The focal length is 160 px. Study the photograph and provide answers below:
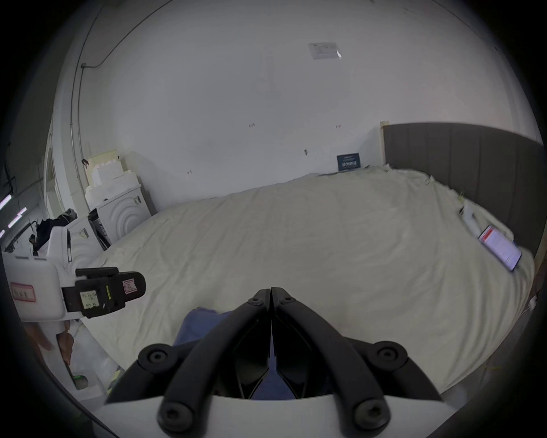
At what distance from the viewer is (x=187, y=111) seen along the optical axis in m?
1.011

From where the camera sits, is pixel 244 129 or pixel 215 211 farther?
pixel 244 129

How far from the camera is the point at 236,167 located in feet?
3.935

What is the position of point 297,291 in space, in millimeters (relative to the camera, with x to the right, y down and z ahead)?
(45, 138, 291)

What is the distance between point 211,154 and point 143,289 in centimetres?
122.0

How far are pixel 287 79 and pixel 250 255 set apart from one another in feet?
3.882

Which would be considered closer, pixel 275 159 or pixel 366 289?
pixel 366 289

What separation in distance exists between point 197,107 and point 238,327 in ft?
4.767

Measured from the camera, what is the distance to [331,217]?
1.615 ft

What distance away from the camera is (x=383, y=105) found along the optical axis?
0.833m

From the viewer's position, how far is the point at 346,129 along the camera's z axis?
0.976 metres

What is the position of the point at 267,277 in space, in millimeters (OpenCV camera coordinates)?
(-14, 127, 341)

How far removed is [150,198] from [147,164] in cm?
37.0

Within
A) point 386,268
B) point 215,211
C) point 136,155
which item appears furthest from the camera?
point 136,155

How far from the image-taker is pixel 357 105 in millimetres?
879

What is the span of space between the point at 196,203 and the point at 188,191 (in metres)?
0.266

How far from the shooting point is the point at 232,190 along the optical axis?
1284 mm

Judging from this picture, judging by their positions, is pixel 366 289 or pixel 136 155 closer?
pixel 366 289

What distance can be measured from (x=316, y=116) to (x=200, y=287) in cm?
118.5

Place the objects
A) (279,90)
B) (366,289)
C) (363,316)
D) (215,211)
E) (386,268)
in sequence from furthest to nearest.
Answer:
1. (279,90)
2. (215,211)
3. (386,268)
4. (366,289)
5. (363,316)

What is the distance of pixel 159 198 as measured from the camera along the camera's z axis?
1.410 metres

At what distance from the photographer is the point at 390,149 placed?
0.813 metres

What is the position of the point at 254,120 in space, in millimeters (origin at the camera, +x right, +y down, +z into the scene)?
(-137, -715, 1027)
